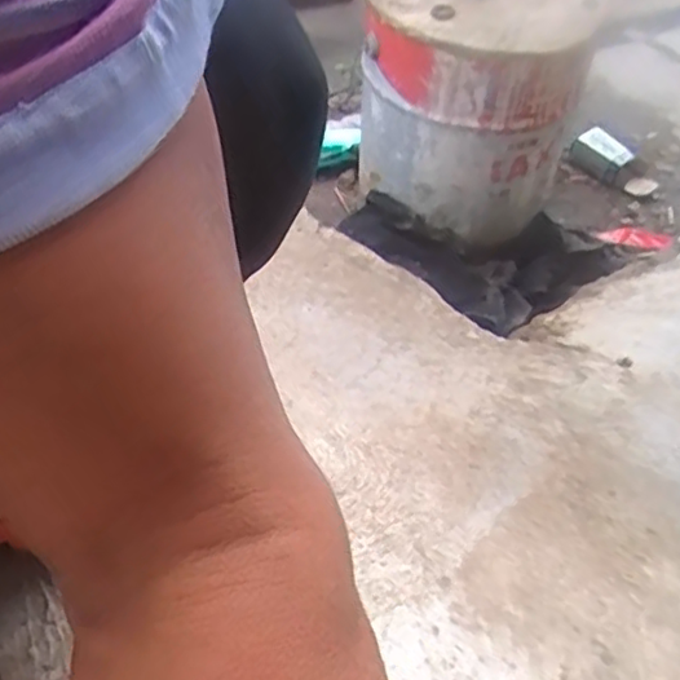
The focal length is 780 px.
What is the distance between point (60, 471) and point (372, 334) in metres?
0.63

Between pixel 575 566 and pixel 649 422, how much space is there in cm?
18.3

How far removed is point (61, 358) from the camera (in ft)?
0.55

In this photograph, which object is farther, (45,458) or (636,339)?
(636,339)

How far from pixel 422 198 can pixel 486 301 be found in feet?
0.55

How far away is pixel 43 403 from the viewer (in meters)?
0.17

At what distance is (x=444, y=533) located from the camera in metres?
0.56

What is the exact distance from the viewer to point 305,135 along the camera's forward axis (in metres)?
0.30

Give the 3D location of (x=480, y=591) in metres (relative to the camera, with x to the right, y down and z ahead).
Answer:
(0.093, 0.167, 0.519)

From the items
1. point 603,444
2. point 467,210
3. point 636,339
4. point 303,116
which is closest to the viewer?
point 303,116

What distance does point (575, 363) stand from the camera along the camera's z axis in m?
0.74

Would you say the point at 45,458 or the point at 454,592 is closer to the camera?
the point at 45,458

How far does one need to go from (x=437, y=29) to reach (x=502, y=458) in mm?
585

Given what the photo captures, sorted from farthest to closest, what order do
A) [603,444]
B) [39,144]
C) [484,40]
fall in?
[484,40] > [603,444] > [39,144]

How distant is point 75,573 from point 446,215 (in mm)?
943

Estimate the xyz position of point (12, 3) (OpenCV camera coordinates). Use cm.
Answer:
(-6.6, -6.8, 15.8)

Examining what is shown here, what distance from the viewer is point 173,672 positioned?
0.17 m

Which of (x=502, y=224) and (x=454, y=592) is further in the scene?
(x=502, y=224)

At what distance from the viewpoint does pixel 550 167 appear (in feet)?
3.62

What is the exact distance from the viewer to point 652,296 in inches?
34.90

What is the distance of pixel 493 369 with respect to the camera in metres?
0.72

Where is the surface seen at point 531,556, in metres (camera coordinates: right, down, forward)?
(0.133, 0.150, 0.544)

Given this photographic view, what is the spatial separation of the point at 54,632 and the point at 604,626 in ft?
1.14
